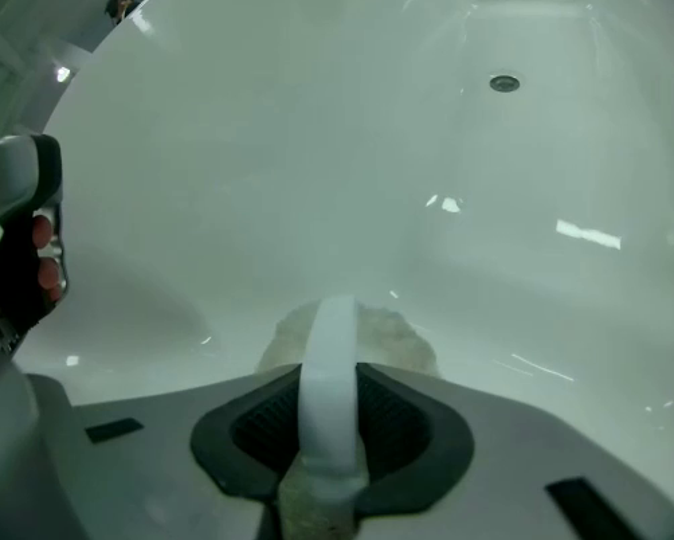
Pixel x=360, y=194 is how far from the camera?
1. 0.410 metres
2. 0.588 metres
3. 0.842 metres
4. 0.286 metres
4.
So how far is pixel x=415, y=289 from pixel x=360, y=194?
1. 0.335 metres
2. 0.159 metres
2.
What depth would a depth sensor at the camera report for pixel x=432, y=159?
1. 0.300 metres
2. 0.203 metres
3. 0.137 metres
1.
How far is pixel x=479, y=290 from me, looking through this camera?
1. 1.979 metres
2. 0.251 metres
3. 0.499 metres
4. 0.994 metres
2.
